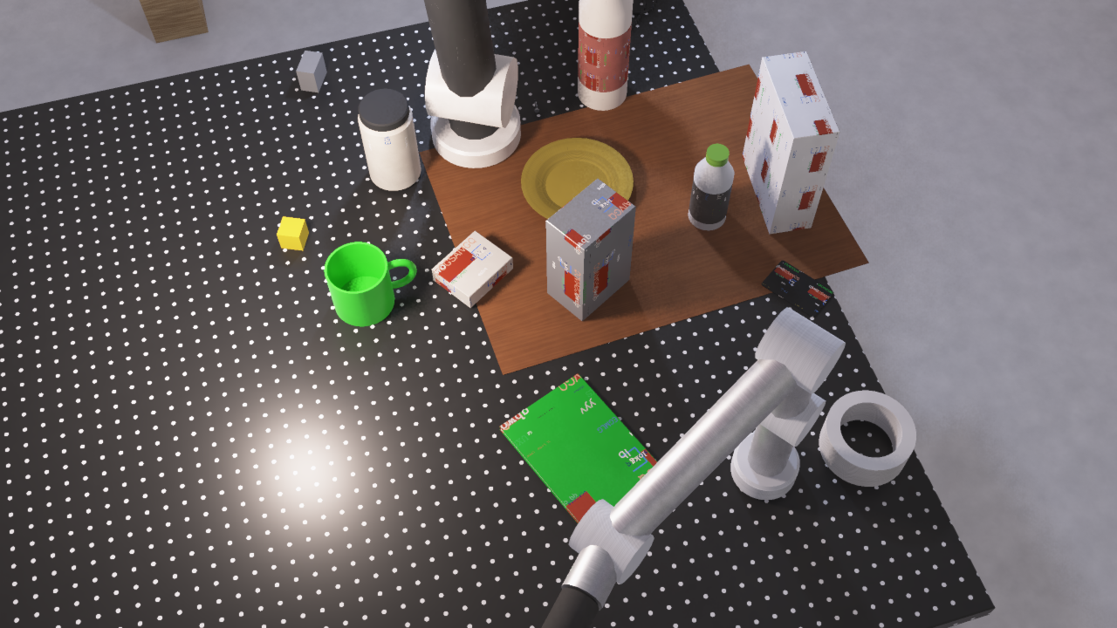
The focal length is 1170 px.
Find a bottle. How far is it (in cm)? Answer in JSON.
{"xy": [711, 189], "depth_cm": 158.5}
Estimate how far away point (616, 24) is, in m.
1.64
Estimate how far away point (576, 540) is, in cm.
123.1
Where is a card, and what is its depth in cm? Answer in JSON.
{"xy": [798, 288], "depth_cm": 160.8}
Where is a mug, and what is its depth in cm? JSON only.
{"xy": [362, 275], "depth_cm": 161.5}
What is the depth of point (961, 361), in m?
2.47
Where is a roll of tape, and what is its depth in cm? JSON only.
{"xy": [878, 415], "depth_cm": 148.0}
